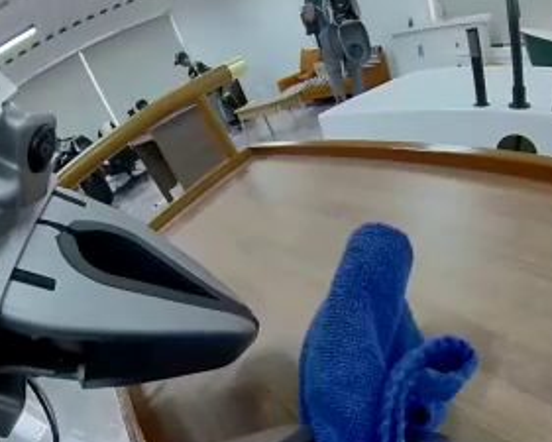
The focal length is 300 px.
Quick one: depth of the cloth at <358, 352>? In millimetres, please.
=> Approx. 89 mm
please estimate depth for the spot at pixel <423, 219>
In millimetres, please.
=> Approx. 181 mm
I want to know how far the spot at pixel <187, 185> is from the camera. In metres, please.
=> Approx. 2.034 m
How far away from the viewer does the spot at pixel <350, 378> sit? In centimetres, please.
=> Approx. 8.4 cm
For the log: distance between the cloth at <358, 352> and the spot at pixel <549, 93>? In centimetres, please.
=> Approx. 89.6 cm
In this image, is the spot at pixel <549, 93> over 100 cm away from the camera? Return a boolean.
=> False
